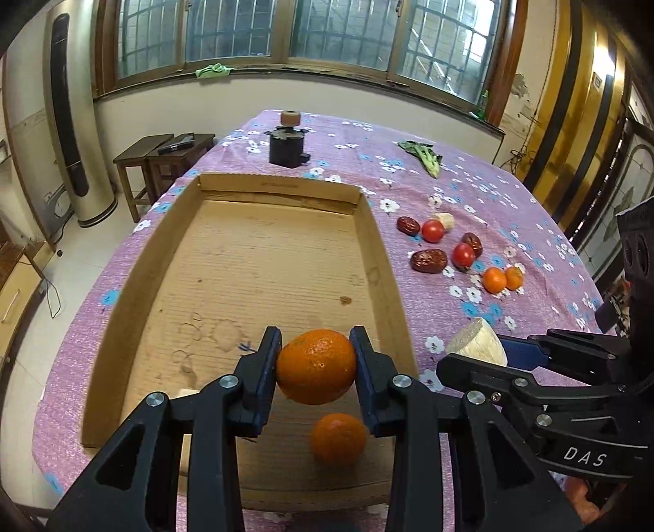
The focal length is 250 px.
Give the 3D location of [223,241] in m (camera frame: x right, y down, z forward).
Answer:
(-0.094, -0.028, 0.246)

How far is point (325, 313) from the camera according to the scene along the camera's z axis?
0.207m

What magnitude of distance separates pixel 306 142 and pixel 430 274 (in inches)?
15.00

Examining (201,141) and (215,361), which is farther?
(201,141)

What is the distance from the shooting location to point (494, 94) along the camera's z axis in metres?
0.918

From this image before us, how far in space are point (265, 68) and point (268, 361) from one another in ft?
4.757

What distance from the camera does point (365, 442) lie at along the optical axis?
0.122 m

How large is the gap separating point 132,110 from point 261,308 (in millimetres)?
1822

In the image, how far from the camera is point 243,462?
0.118m

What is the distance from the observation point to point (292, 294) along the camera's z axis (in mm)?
215

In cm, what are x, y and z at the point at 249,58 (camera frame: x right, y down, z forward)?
(-37.5, -120.4, 103.9)

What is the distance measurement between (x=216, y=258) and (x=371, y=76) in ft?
4.714

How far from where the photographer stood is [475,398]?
2.48 inches

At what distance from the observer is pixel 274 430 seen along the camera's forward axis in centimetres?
13.7

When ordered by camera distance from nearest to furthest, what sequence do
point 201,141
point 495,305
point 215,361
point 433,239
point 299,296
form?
point 215,361, point 299,296, point 495,305, point 433,239, point 201,141

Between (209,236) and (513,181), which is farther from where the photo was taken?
(513,181)

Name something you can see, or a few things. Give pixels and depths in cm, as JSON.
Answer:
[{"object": "round orange mandarin", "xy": [316, 366], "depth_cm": 9.2}]

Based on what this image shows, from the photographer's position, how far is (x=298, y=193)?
0.964 feet
